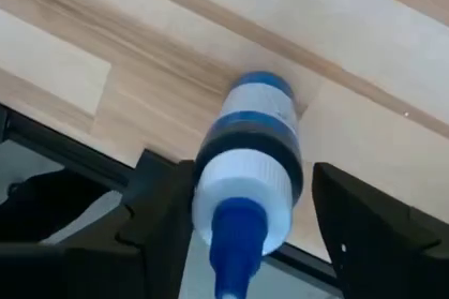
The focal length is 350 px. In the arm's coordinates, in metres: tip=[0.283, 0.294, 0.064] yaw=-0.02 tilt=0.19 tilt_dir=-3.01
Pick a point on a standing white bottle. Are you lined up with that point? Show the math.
Standing white bottle: at (249, 174)
Going straight down, the gripper lands at: (255, 175)
Offset right in the image ≈ 0.000 m
Offset up in the image ≈ 0.008 m
Image right, in the arm's axes = (cos(yaw), sin(yaw)) = (cos(-0.02), sin(-0.02)) = (1.000, -0.020)
Image up, in the arm's axes = (-sin(yaw), cos(yaw)) = (0.020, 1.000)
Move = offset right × image right + offset up × image up = 0.000 × (1.000, -0.020) + 0.008 × (0.020, 1.000) = (0.000, 0.008) m
Target = tip + move = (0.283, 0.294) + (0.000, 0.008) = (0.283, 0.302) m
Length of the move = √(0.000² + 0.008²) = 0.008 m
Lined up (within 0.02 m)? 0.008 < 0.02, so yes
